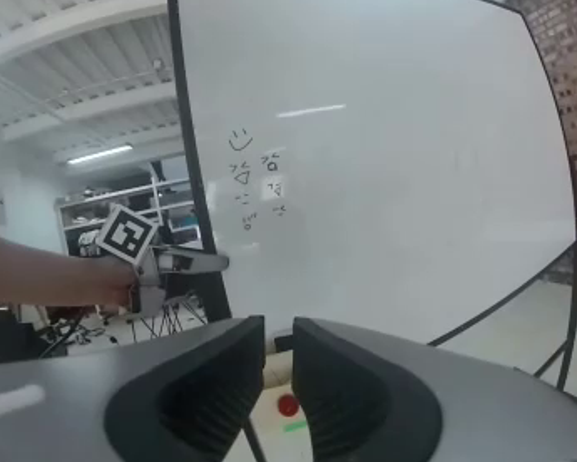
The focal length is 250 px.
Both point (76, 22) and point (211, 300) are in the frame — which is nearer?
point (211, 300)

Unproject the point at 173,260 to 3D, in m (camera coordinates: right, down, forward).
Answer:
(-0.168, 0.046, 0.354)

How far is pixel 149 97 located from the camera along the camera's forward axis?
257.2 cm

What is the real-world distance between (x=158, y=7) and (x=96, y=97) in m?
1.932

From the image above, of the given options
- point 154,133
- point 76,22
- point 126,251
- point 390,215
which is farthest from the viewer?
point 154,133

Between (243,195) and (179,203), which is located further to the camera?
(179,203)

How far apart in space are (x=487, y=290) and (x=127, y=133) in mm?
4733

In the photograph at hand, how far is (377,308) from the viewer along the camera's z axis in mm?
480

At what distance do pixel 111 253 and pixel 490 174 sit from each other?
31.14 inches

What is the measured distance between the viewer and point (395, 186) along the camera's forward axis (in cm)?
46.9

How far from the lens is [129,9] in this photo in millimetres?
1151

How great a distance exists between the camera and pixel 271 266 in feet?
1.400

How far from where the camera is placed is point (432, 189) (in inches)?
19.21

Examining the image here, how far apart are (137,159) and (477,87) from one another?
444.7cm

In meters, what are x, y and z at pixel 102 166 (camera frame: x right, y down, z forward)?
(-3.100, -0.990, 3.543)

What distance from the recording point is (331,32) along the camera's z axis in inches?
16.22

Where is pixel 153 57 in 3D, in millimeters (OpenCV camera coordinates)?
(-1408, -1748, 2038)

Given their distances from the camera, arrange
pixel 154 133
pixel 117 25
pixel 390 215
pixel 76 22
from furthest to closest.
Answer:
pixel 154 133 → pixel 117 25 → pixel 76 22 → pixel 390 215

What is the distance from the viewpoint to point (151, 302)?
33.9cm

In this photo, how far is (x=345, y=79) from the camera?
0.426 m

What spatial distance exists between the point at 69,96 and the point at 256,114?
339.1 cm

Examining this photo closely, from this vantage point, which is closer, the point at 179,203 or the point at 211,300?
the point at 211,300

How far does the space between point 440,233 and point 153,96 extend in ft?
10.823
